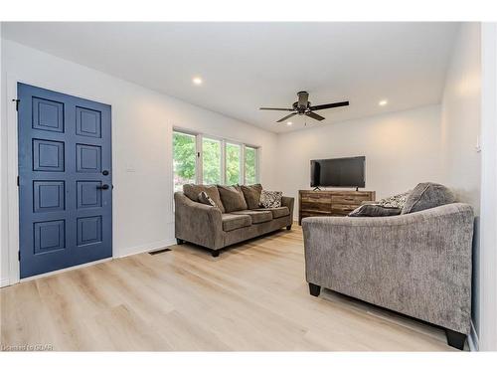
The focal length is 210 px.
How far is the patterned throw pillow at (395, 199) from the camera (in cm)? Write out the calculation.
Opposite edges: (377, 201), (409, 192)
True span ≈ 35.3 cm
Apparent span = √((409 − 377)² + (201 − 192)²) = 33 px
Depth = focal length × true span ÷ apparent span = 210 × 35.3 ÷ 33 = 224.6 cm
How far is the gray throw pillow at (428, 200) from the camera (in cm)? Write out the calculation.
Opposite edges: (401, 209), (455, 196)
True span ≈ 37.5 cm
Apparent span = √((455 − 401)² + (209 − 196)²) = 56 px
Depth = focal length × true span ÷ apparent span = 210 × 37.5 ÷ 56 = 140.6 cm
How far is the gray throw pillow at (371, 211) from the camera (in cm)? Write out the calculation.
Opposite edges: (348, 213), (400, 213)
True span ≈ 39.0 cm
Apparent span = 400 − 348 = 52 px
Depth = focal length × true span ÷ apparent span = 210 × 39.0 ÷ 52 = 157.5 cm
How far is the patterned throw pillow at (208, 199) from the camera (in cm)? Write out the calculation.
Opposite edges: (201, 191), (215, 206)
True span ≈ 30.8 cm
Apparent span = √((215 − 201)² + (206 − 191)²) = 21 px
Depth = focal length × true span ÷ apparent span = 210 × 30.8 ÷ 21 = 308.0 cm
